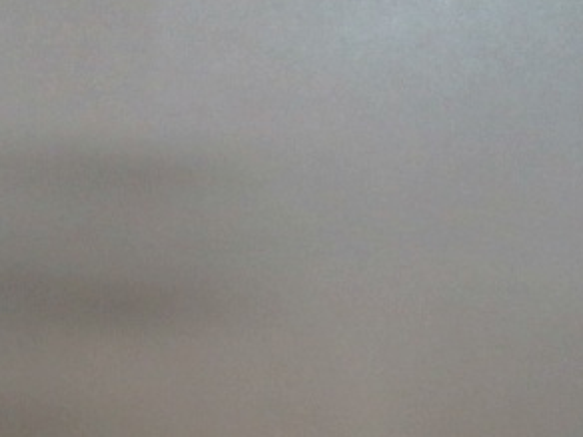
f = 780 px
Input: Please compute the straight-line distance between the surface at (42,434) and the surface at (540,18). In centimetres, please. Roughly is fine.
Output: Roughly 49 centimetres.
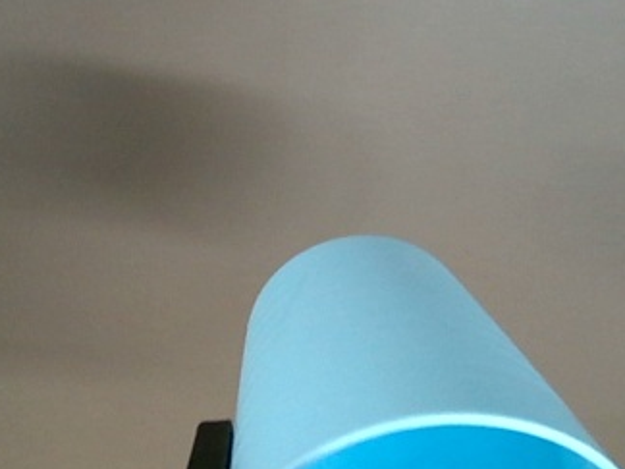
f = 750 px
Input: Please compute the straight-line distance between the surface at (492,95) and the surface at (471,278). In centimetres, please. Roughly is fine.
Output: Roughly 10 centimetres.
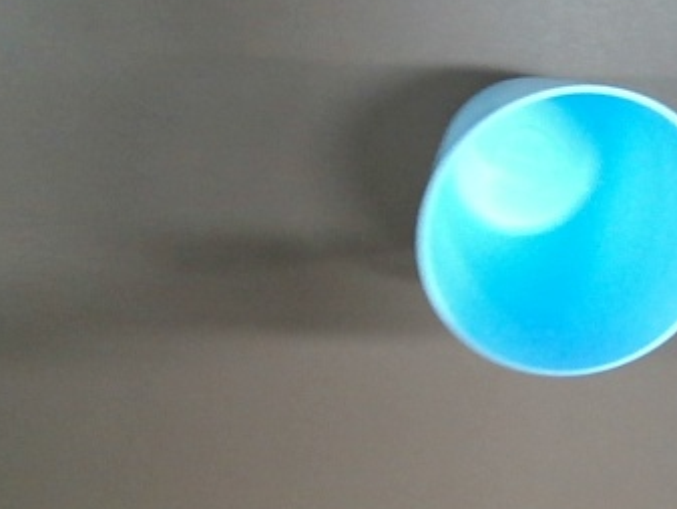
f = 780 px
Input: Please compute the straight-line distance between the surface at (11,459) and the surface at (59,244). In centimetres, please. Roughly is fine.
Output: Roughly 10 centimetres.
